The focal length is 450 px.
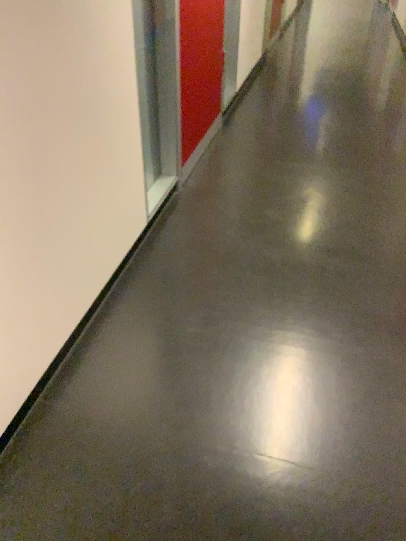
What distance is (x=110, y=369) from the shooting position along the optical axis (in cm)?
147

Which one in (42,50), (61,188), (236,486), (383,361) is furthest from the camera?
(383,361)

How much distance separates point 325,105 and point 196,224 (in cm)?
210

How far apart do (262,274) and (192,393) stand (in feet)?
2.15

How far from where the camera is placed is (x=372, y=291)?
1795 mm

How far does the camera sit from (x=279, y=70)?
14.5 feet

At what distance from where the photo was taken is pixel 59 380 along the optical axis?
1423 millimetres

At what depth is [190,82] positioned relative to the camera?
94.1 inches

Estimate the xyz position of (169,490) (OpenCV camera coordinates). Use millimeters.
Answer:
(-84, 576, 1154)

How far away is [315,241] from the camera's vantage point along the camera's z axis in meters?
2.07

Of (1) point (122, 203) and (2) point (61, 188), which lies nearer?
(2) point (61, 188)

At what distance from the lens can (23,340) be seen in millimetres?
1213

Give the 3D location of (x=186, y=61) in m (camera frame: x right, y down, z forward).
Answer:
(-0.08, -1.02, 2.26)

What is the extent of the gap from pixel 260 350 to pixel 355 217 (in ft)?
3.42

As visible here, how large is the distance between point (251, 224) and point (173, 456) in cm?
124

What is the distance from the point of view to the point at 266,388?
4.63 feet

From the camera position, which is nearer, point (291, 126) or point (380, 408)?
point (380, 408)

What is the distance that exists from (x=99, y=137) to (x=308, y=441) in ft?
3.66

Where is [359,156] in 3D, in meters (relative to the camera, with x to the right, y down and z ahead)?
(0.99, -0.68, 2.85)

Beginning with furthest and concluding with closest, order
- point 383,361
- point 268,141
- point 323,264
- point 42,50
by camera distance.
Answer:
1. point 268,141
2. point 323,264
3. point 383,361
4. point 42,50

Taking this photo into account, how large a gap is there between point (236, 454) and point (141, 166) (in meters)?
1.20

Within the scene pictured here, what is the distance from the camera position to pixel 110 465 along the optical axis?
1208mm

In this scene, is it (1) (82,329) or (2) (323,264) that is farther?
(2) (323,264)
